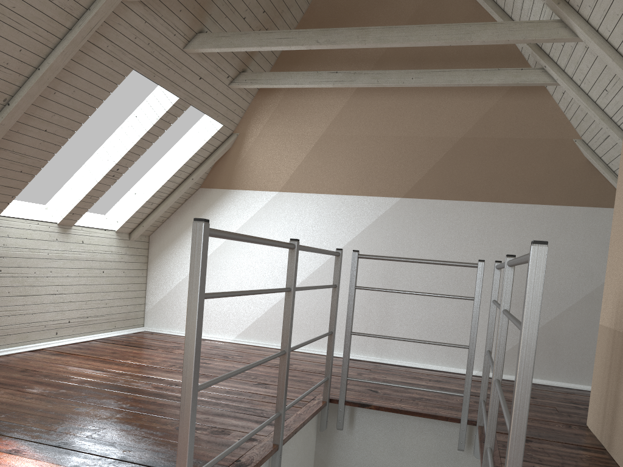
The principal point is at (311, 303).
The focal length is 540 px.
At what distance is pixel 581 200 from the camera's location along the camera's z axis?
3.76m

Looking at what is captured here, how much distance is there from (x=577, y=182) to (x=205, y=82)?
2.59 m

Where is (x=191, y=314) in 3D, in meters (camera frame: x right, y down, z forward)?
(-0.31, 0.03, 1.37)

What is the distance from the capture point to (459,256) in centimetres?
404

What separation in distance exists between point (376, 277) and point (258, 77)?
5.56 feet

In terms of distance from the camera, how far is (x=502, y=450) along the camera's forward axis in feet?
7.60

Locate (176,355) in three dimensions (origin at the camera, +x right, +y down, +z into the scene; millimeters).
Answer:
(-960, 374, 3812)

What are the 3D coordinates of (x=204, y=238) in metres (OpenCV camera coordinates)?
(-0.27, -0.16, 1.35)

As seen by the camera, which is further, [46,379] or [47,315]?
[47,315]

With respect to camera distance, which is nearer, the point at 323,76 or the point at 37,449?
the point at 37,449

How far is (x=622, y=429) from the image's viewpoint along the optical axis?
7.39 ft

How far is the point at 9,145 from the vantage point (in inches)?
110

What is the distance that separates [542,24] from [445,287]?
1965 mm

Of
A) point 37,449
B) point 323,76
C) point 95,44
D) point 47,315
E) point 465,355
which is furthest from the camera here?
point 465,355

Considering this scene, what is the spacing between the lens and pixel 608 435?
2449 millimetres

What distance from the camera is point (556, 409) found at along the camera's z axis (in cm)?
316

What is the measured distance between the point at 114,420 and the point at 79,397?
41cm

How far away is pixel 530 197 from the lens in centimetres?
385

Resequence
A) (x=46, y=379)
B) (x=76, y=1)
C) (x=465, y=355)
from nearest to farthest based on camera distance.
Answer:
(x=76, y=1) < (x=46, y=379) < (x=465, y=355)

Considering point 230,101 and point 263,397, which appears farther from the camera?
point 230,101

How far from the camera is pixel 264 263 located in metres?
4.48

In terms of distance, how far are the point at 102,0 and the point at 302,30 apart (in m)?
0.99

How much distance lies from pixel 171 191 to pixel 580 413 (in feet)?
11.0
